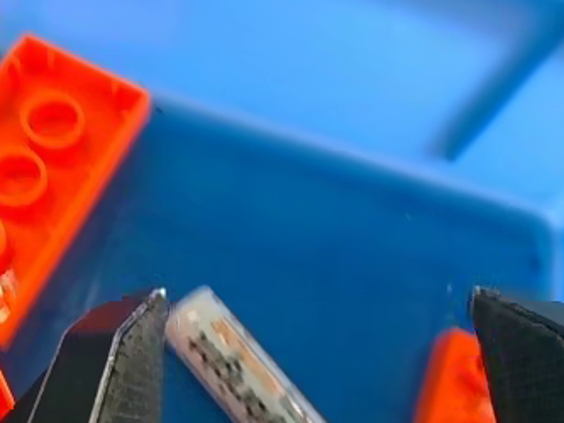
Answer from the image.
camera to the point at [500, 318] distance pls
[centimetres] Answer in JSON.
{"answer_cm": 10}
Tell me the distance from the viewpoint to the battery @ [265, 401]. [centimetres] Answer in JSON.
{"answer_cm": 13}
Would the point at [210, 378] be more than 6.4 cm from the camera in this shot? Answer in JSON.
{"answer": true}
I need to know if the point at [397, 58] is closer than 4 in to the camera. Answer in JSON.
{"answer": false}
